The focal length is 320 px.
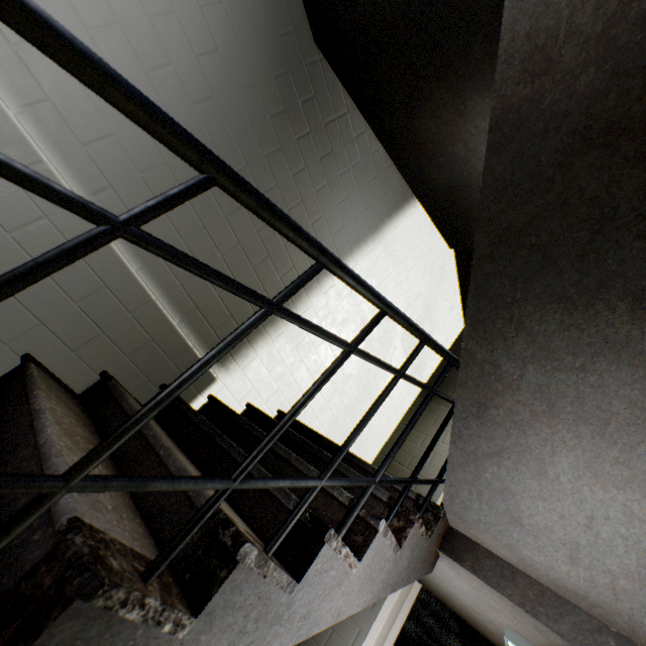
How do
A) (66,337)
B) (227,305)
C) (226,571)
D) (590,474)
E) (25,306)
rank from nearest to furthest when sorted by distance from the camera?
(226,571)
(590,474)
(25,306)
(66,337)
(227,305)

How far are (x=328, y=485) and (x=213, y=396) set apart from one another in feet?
4.80

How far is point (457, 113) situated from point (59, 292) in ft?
9.58

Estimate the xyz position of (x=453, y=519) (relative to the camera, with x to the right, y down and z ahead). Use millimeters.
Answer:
(731, 1098, 1806)

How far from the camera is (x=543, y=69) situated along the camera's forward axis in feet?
3.79

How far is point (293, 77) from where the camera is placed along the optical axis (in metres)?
2.33

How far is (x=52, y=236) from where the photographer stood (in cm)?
158

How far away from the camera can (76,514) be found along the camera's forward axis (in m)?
0.67

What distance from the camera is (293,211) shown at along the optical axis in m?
2.54

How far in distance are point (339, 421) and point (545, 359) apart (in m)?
2.47

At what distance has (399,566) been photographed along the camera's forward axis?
1.50m

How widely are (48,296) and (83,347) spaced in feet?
1.01

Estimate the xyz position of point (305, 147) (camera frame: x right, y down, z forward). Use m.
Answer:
(-0.14, -1.36, 2.51)

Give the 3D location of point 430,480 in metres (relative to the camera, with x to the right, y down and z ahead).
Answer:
(0.56, 0.82, 1.68)

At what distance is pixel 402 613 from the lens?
302cm

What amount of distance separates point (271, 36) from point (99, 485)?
2709 mm

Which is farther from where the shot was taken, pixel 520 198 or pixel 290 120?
pixel 290 120

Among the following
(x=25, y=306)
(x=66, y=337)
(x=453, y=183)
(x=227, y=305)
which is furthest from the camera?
(x=453, y=183)

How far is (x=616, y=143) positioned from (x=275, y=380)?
94.8 inches

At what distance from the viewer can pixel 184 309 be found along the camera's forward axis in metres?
2.09

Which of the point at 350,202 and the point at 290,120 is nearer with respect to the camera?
the point at 290,120

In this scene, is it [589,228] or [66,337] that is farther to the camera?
[66,337]

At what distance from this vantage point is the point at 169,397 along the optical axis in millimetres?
632
